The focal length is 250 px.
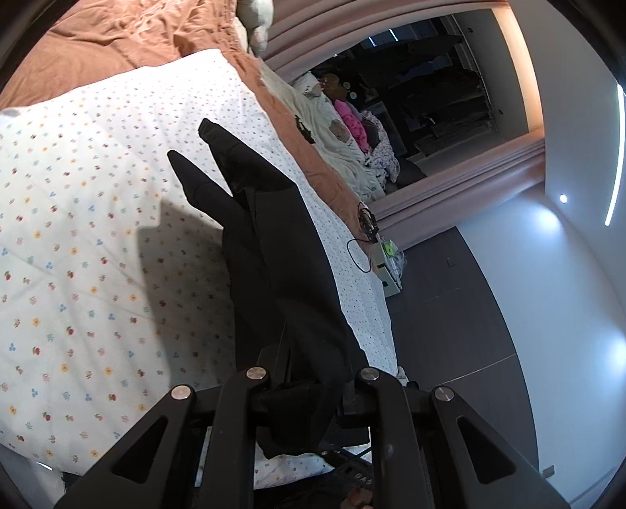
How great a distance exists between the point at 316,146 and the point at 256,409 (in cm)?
105.9

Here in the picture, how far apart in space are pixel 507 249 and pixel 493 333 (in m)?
0.748

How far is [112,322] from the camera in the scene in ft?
0.568

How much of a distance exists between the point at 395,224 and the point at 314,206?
133.2 cm

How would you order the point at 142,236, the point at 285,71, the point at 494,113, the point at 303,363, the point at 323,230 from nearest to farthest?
the point at 303,363 → the point at 142,236 → the point at 323,230 → the point at 285,71 → the point at 494,113

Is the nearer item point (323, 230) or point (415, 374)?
point (323, 230)

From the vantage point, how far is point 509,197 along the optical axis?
1.723 m

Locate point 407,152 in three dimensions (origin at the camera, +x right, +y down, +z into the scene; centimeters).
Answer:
(105.8, -114.1, 243.4)

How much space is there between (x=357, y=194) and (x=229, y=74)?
2.617 feet

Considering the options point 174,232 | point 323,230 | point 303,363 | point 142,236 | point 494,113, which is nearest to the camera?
point 303,363

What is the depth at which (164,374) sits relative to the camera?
19.9 cm

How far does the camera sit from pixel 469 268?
174.1cm

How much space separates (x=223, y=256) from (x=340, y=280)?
47.1 centimetres

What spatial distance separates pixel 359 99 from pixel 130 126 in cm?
207.6

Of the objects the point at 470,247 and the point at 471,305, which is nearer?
the point at 471,305

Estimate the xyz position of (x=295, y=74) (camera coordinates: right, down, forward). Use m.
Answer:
(-0.100, -1.092, 1.190)

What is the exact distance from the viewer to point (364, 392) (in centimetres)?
7.6

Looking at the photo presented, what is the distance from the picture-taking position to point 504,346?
122.5 cm

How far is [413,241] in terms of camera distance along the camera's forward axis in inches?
82.44

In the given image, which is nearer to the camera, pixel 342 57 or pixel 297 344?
pixel 297 344

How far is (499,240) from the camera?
66.77 inches

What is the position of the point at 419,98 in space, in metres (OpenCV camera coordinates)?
(0.859, -1.264, 1.546)

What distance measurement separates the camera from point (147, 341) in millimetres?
199
